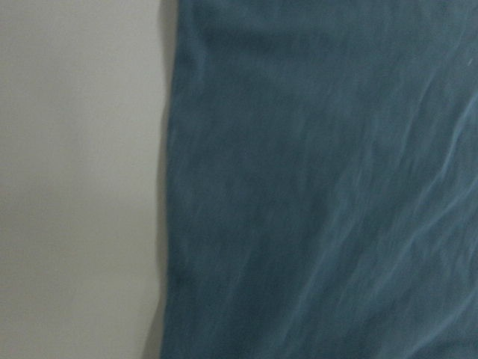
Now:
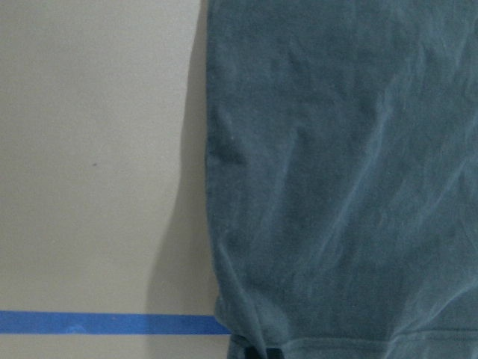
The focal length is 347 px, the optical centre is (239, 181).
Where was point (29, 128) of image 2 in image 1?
[6, 282]
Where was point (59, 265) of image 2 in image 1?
out of view
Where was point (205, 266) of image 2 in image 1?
out of view
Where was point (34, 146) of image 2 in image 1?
[12, 298]
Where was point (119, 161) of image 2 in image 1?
[91, 296]
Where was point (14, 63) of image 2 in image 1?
out of view
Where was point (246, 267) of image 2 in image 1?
out of view
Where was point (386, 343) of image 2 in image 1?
out of view
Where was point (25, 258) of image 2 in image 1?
out of view
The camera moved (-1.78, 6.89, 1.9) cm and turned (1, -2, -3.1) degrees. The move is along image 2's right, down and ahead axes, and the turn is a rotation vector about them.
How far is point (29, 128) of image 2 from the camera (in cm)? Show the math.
Match in image 1: (6, 282)
Lens distortion: small
Corrected for the turn = (6, 282) rotated by (-1, 2, 3.1) degrees = (17, 274)
Shift in y = 274 − 128 = 146 px
Pixels from centre = 274 − 181 = 93 px
Depth = (focal length × move down − pixels from centre × move ahead) / shift = (347 × 6.89 − 93 × 1.9) / 146 = (2390.83 − 176.7) / 146 = 2214.13 / 146 = 15.2 cm
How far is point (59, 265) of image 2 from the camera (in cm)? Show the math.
Match in image 1: out of view, so can't triangulate
Depth ≈ 15.5 cm
